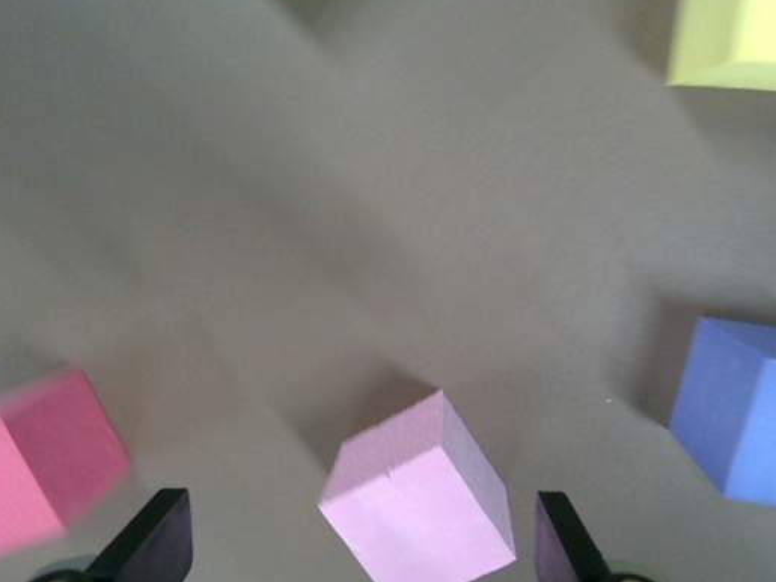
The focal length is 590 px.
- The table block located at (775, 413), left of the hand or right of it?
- right
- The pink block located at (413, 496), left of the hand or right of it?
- right
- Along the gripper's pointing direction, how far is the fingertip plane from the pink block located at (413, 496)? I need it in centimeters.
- 6.6cm forward.
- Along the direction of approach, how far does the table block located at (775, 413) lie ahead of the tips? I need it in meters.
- 0.053m from the fingertips.
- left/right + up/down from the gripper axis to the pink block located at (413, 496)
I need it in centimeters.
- Move 1.6cm right and 2.0cm down.
